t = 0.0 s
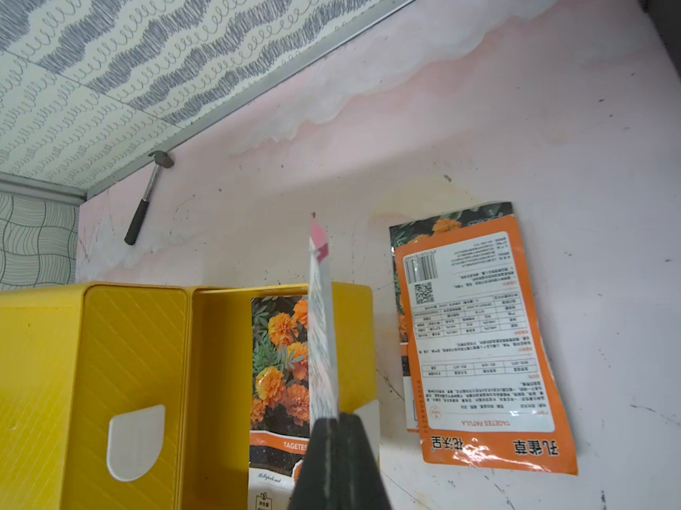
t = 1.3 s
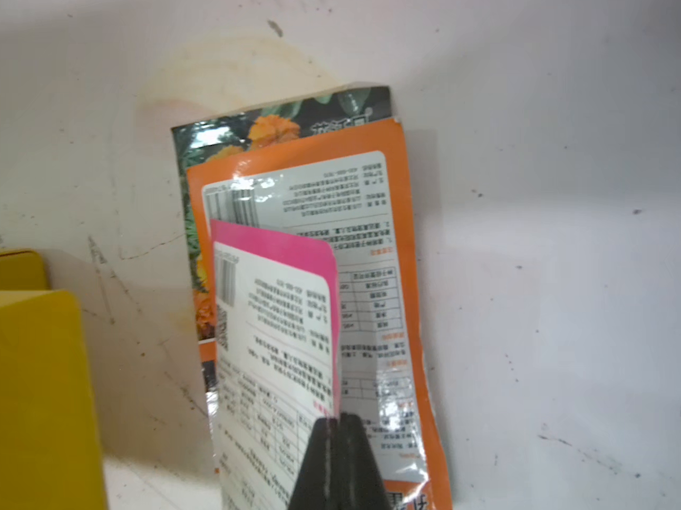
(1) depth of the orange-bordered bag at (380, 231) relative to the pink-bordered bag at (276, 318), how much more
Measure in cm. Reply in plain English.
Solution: Around 3.2cm, I think.
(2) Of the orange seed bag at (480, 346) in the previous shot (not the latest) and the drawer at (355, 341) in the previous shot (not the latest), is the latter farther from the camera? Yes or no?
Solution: no
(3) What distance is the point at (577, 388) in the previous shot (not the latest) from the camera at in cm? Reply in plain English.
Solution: Roughly 26.4cm from the viewpoint.
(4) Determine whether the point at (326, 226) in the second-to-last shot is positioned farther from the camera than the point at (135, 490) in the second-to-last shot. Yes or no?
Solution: yes
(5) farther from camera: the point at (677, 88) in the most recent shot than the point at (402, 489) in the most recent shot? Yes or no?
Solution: no
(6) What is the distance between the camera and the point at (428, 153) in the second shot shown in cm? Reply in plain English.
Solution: Maybe 14.6cm.
